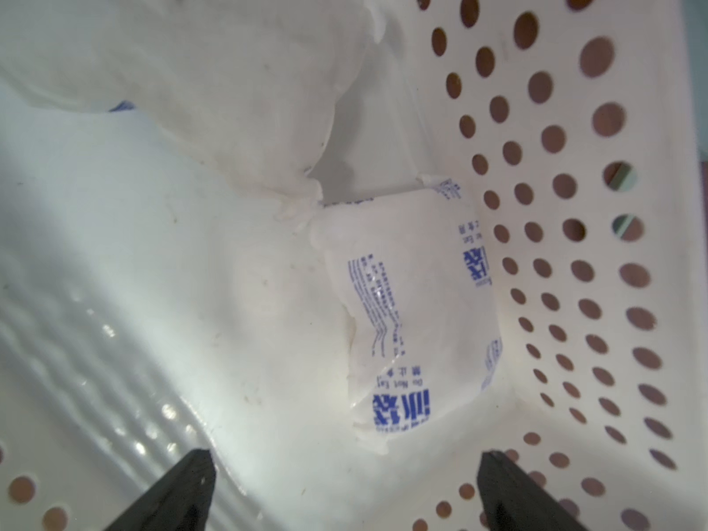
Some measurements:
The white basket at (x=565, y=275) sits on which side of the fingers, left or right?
Right

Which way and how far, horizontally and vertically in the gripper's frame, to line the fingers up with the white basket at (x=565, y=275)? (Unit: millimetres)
Right 83 mm, then up 41 mm

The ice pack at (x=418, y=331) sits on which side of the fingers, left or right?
Right

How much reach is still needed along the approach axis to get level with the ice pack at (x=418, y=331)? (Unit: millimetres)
34 mm

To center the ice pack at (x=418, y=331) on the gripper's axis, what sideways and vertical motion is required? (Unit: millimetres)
Right 28 mm, then up 21 mm

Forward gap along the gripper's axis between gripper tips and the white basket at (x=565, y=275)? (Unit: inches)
1.6 in

